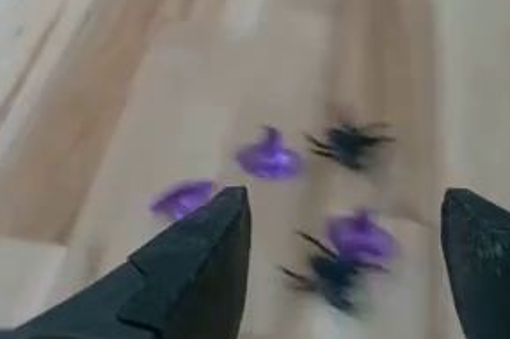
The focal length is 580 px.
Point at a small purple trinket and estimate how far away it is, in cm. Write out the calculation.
Pixel: (270, 160)
Opposite edges: (254, 142), (285, 176)
Size in pixels = sqrt((285 - 254)**2 + (176 - 142)**2) = 46 px
Actual size ~ 1.9 cm
Depth = focal length * actual size / size in pixels = 580 * 1.9 / 46 = 24.0 cm
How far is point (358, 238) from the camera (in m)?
0.208
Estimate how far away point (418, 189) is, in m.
0.224
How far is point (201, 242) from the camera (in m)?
0.080
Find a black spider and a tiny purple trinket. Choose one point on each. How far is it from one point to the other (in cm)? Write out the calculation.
Black spider: at (334, 279), depth ~ 19.8 cm
Tiny purple trinket: at (361, 240), depth ~ 20.8 cm
Difference across the image ~ 1.5 cm
Depth difference = 20.8 - 19.8 = 1.0 cm
Straight-line distance = sqrt(difference across the image**2 + depth difference**2) = sqrt(1.5**2 + 1.0**2) = 1.8 cm
